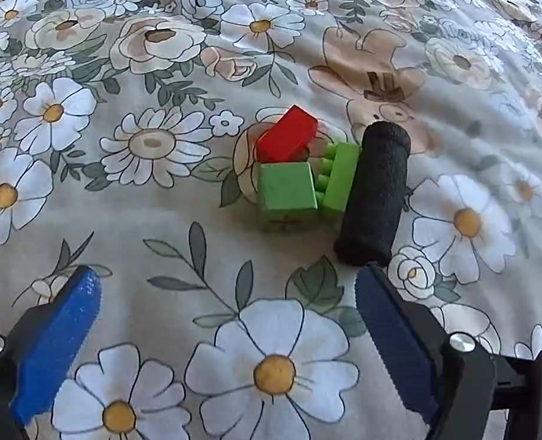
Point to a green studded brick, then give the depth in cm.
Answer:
(338, 175), 20.8 cm

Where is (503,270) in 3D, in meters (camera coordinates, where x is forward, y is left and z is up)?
(0.200, -0.152, -0.037)

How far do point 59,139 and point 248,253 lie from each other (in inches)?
6.45

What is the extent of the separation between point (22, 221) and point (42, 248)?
0.093 feet

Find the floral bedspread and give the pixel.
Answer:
[167, 30]

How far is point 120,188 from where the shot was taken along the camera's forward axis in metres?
0.216

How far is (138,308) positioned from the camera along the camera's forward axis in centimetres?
18.0

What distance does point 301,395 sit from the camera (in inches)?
6.37

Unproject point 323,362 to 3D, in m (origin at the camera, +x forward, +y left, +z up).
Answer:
(0.172, -0.027, -0.072)

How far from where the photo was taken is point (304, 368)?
0.169 meters

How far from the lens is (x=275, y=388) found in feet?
0.534

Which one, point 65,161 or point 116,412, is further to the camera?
point 65,161

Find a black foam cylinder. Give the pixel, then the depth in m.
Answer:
(374, 195), 0.193 m

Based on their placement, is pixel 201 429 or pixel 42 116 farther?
pixel 42 116

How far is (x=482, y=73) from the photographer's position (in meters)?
0.289

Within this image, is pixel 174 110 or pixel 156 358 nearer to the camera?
pixel 156 358

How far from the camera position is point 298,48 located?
0.291m

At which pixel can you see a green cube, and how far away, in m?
(287,191), 0.197 m

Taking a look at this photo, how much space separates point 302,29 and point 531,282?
0.287 meters

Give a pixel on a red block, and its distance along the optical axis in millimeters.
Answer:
(285, 134), 219 millimeters

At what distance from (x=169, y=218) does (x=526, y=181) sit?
0.267 meters

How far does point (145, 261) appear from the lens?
0.193m
